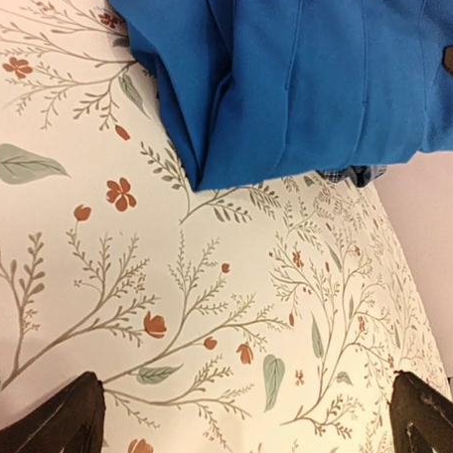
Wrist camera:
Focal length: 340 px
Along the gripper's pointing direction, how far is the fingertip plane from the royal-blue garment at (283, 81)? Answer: 0.128 m.
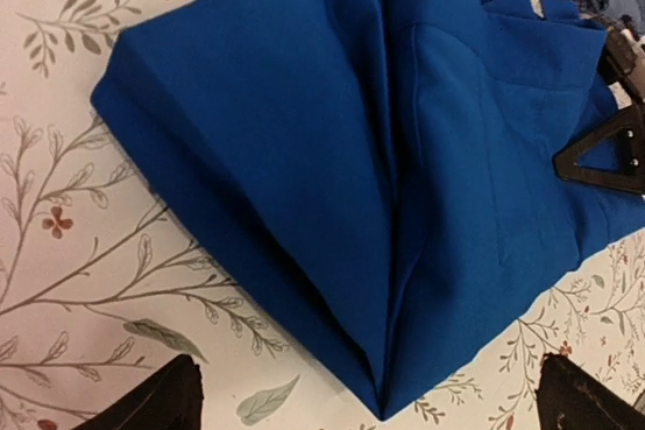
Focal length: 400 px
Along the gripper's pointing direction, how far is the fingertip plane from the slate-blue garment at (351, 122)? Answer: 0.087 m.
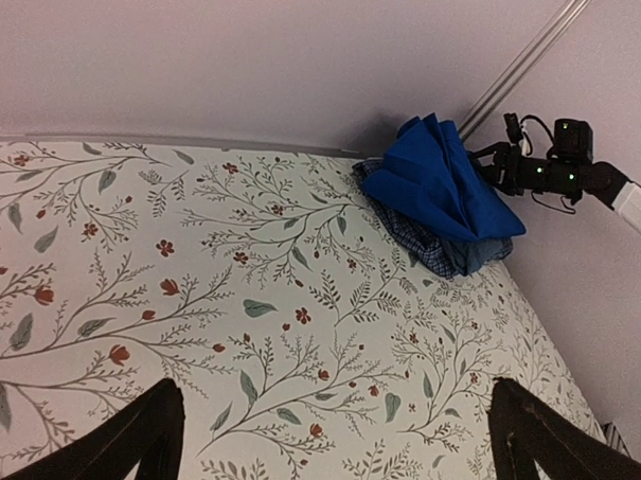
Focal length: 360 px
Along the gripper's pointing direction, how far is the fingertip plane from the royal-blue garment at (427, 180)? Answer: 0.376 m.
